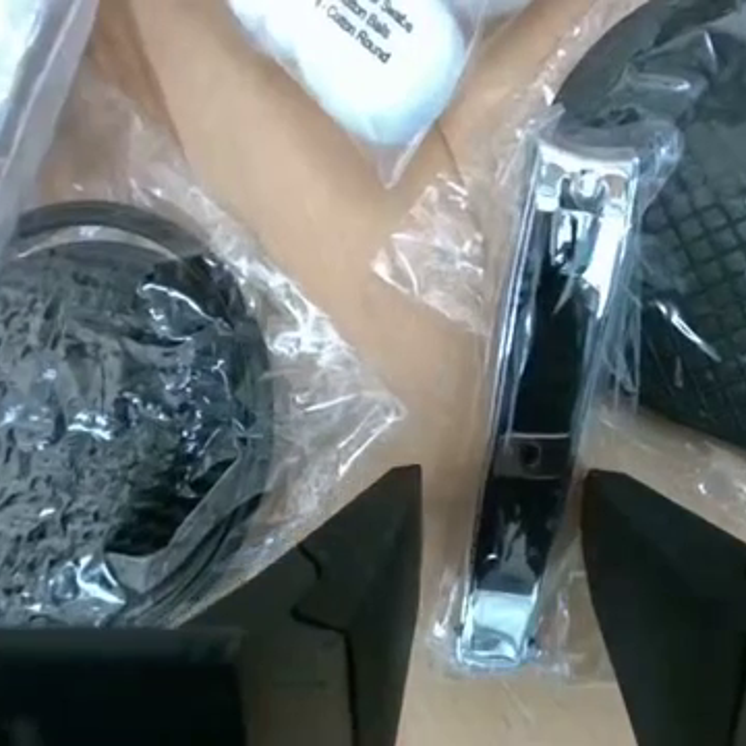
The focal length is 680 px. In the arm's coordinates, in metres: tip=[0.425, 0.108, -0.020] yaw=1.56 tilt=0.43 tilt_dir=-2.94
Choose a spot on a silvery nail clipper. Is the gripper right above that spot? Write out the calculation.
Silvery nail clipper: at (527, 394)
Spot straight below the gripper: (504, 490)
Gap right in the image ≈ 0.003 m
Gap up in the image ≈ 0.014 m
Image right, in the arm's axes = (cos(yaw), sin(yaw)) = (cos(1.56), sin(1.56)) = (0.011, 1.000)
Image up, in the arm's axes = (-sin(yaw), cos(yaw)) = (-1.000, 0.011)
Move = gap right × image right + gap up × image up = 0.003 × (0.011, 1.000) + 0.014 × (-1.000, 0.011) = (-0.014, 0.003) m
Goal = tip + move = (0.425, 0.108) + (-0.014, 0.003) = (0.411, 0.111) m
Distance to move = √((-0.014)² + 0.003²) = 0.014 m
Lined up (within 0.02 m)? 0.014 < 0.02, so yes
